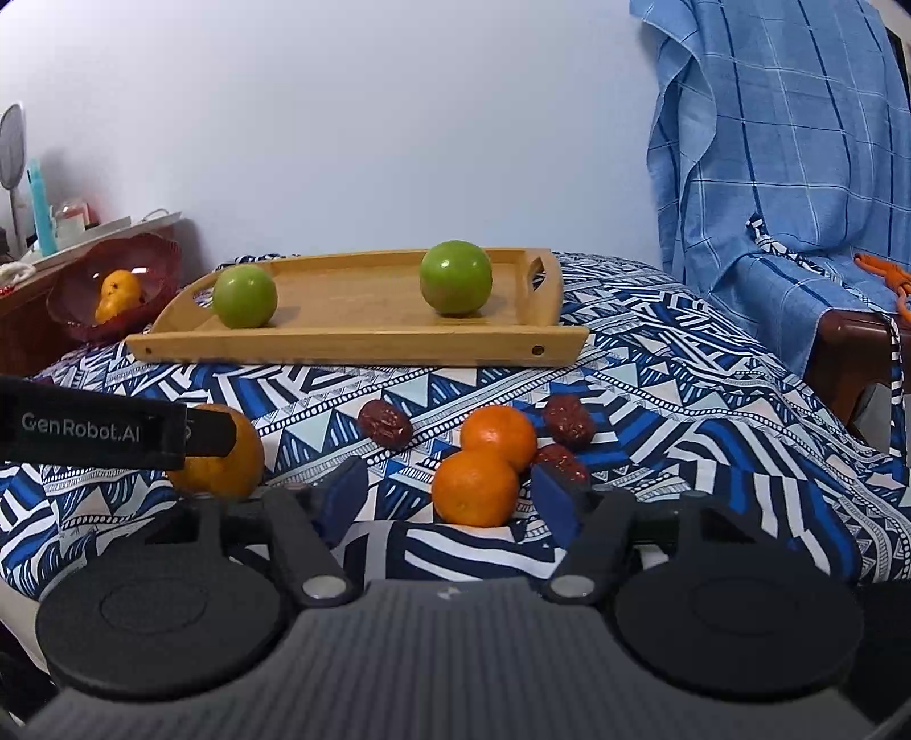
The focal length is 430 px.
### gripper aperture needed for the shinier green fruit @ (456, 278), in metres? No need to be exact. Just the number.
0.05

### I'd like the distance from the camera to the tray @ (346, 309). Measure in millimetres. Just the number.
367

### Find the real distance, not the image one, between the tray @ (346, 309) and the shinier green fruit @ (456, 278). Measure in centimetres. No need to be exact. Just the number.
11

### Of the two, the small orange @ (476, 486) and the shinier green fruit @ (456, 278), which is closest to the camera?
small orange

